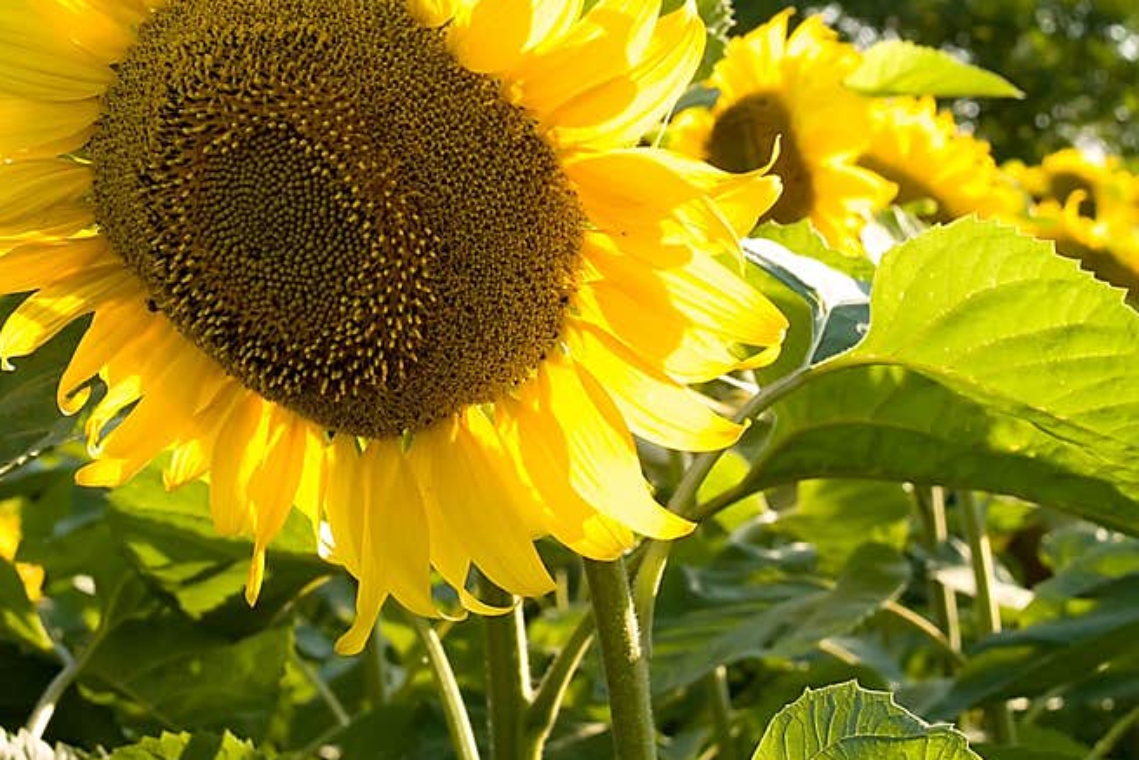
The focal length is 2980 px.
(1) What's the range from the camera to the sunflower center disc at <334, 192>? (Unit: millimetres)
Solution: Roughly 807 millimetres.
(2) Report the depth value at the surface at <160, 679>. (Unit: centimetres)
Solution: Roughly 119 centimetres.
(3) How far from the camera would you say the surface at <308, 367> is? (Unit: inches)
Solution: Roughly 33 inches.
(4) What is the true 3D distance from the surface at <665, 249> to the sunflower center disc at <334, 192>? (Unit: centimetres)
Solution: Roughly 9 centimetres.
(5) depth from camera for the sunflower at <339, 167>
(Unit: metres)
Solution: Roughly 0.80 metres.
